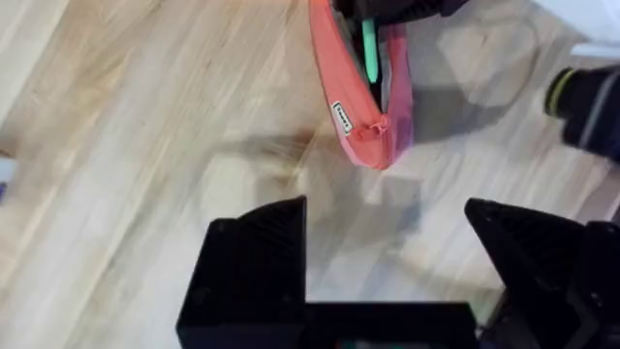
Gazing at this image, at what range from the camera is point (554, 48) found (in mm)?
417

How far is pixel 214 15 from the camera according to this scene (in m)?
0.408

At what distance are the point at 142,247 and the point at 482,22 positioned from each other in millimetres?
479

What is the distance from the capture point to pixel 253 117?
412 millimetres

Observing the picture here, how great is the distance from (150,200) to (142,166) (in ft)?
0.133

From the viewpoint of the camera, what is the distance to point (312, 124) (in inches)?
16.26

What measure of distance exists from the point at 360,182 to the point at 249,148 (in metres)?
0.137

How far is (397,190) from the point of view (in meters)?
0.417

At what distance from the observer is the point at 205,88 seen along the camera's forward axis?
410 mm

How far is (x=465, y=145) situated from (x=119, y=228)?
0.418 meters

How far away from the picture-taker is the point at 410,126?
0.374 meters

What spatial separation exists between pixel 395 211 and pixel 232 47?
0.888 ft

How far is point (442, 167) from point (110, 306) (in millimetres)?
423

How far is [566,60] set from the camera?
418mm

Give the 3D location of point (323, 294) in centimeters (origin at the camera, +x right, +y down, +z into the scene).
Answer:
(1.9, 13.7, 41.8)

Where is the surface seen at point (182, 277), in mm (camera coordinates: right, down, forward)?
(-147, 117, 415)

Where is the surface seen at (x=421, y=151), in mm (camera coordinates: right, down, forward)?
(135, -31, 416)

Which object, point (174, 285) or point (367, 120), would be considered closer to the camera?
point (367, 120)

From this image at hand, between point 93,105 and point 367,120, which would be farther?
point 93,105

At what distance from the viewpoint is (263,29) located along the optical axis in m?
0.410
